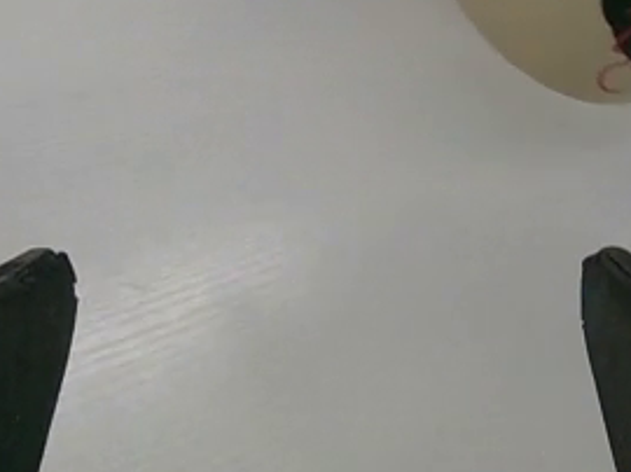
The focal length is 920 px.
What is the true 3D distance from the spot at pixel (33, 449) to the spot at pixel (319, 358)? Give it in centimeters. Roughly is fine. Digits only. 27
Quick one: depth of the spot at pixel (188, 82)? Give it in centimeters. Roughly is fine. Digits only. 42
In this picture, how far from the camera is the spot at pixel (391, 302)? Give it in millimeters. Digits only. 436
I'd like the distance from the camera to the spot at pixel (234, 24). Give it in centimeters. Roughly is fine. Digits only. 45
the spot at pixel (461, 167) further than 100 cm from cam Nope
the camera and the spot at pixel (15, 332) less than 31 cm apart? Yep
